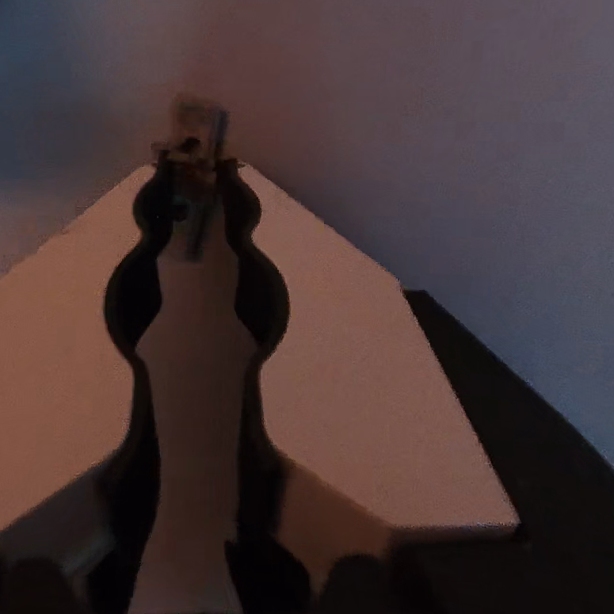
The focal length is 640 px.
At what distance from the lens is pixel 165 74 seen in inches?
6.06

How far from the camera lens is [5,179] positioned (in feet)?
0.527

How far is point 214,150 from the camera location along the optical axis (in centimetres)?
15.2

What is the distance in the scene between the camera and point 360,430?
79 millimetres

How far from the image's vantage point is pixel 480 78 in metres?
0.144

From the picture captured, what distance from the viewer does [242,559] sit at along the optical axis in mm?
154

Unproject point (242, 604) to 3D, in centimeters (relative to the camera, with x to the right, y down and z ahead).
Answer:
(-1.6, 6.6, 15.4)

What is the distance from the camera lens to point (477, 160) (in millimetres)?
145

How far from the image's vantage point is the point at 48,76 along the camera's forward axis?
15.8 cm

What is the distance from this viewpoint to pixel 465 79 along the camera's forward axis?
0.145 meters
